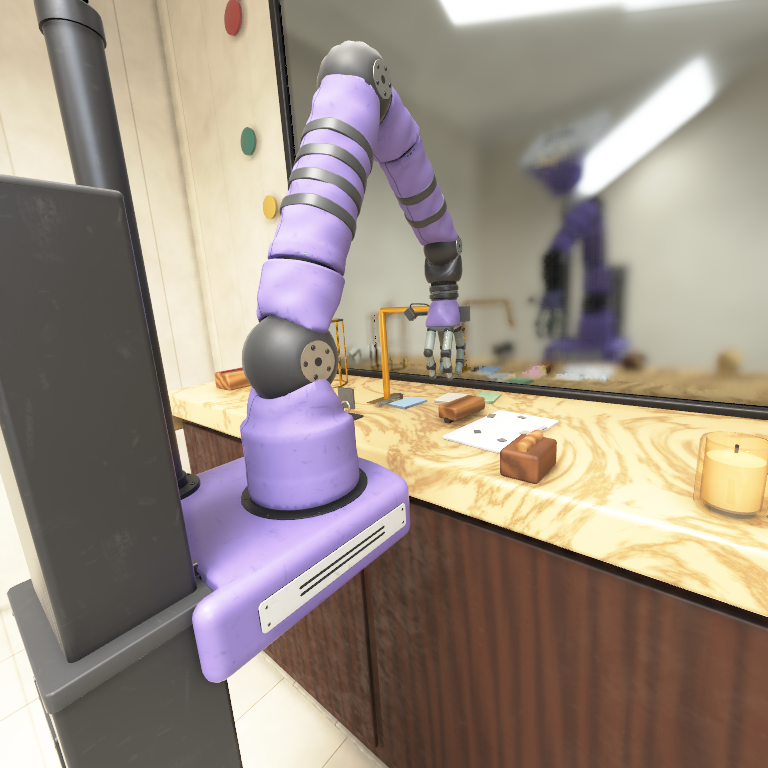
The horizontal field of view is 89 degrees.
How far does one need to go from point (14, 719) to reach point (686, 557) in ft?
6.209

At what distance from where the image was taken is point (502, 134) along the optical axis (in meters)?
0.995

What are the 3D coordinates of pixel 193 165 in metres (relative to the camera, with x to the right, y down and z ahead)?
(-0.978, -1.121, 2.006)

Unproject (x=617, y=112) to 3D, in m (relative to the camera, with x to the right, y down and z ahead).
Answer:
(0.500, -0.581, 0.837)

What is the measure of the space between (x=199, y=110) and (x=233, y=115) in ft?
1.000

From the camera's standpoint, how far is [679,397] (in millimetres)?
868

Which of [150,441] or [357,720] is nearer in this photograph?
[150,441]

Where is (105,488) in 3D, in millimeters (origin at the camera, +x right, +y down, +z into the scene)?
(-204, 76, 286)

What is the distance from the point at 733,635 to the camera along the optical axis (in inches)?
18.24

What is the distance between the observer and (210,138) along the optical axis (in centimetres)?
186.1

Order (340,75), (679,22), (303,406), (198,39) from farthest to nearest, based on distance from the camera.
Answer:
(198,39) > (679,22) > (340,75) > (303,406)

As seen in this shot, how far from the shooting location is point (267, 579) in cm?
35.8

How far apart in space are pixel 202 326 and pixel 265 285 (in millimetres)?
2013

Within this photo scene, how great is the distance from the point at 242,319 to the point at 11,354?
1857 millimetres

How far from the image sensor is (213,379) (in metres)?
2.311

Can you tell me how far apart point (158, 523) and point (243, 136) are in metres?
1.835

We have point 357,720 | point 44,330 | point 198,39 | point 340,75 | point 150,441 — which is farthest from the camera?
point 198,39

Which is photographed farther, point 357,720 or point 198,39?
point 198,39

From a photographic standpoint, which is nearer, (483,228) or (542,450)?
(542,450)

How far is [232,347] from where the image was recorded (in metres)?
2.125

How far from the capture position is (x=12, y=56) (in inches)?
61.47

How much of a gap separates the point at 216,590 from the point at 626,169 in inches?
41.70

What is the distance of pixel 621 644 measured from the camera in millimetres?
551
